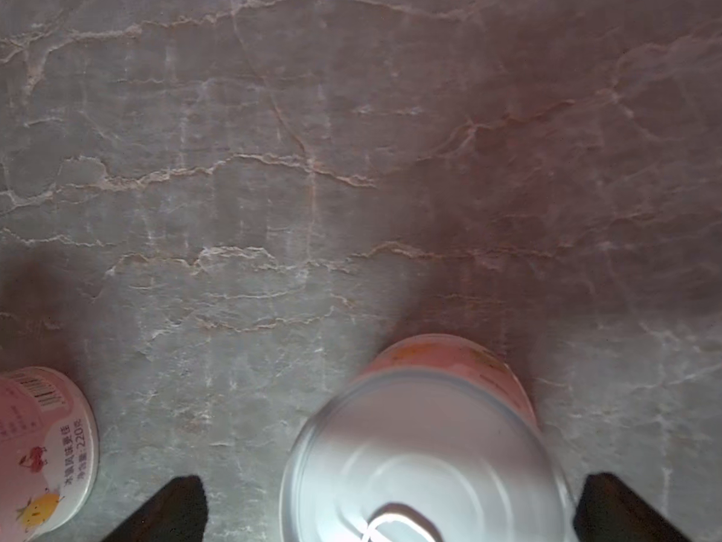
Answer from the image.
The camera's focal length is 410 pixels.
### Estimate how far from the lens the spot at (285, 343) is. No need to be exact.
Around 181 mm

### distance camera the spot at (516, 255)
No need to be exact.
Around 155 mm

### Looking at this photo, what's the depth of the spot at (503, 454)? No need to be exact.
Around 97 mm

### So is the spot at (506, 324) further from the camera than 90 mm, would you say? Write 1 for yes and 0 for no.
1

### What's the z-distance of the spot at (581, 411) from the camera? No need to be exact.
Around 147 mm

